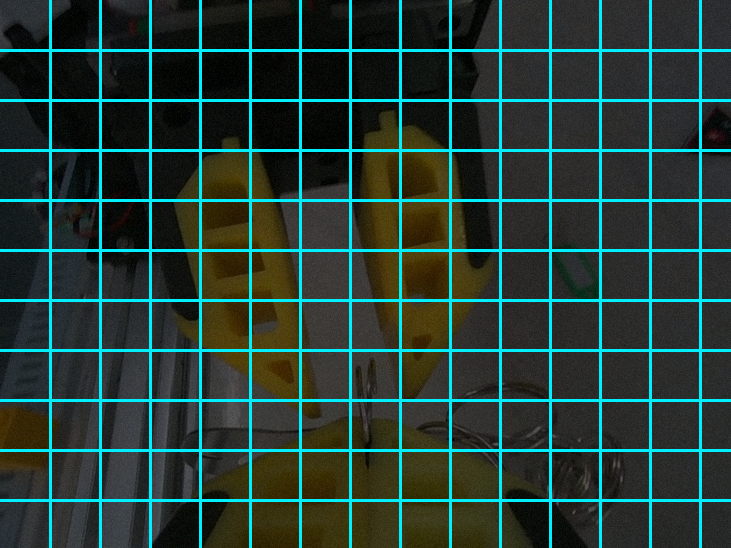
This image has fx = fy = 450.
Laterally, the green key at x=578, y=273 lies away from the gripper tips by 0.156 m to the right.
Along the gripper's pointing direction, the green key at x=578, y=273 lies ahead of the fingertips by 0.225 m.
